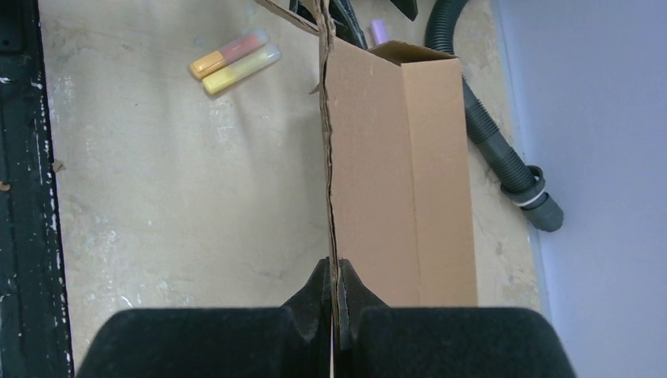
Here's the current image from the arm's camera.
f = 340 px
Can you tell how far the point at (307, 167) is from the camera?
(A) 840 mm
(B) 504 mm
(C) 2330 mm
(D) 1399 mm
B
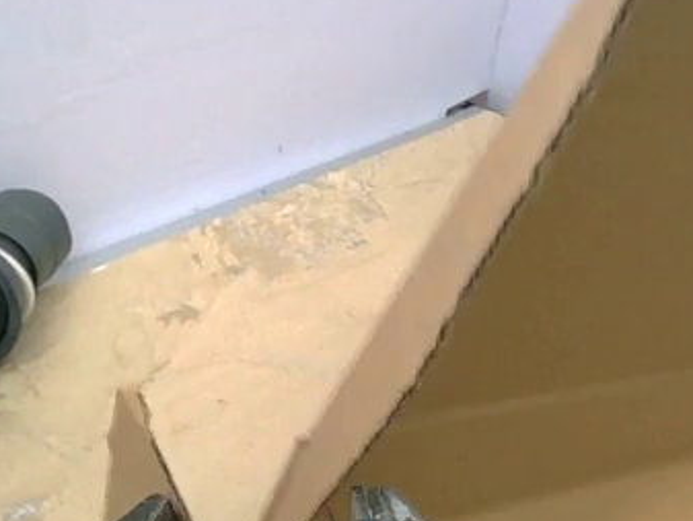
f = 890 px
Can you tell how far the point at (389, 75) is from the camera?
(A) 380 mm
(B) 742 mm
B
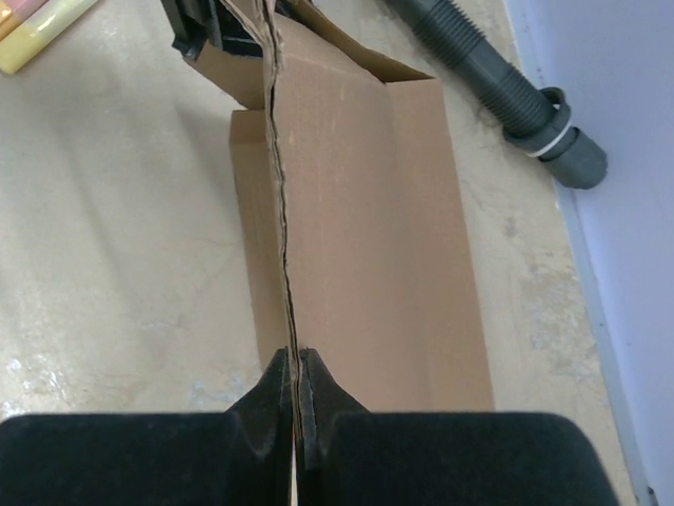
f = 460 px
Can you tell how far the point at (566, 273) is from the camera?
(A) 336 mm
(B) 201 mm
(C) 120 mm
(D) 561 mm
D
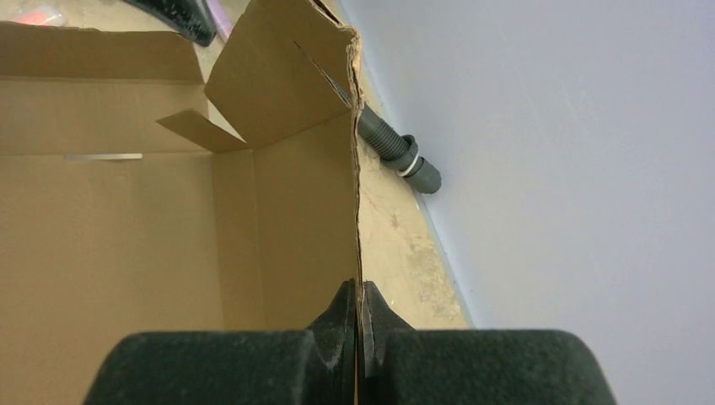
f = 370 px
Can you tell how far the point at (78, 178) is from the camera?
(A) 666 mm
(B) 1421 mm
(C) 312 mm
C
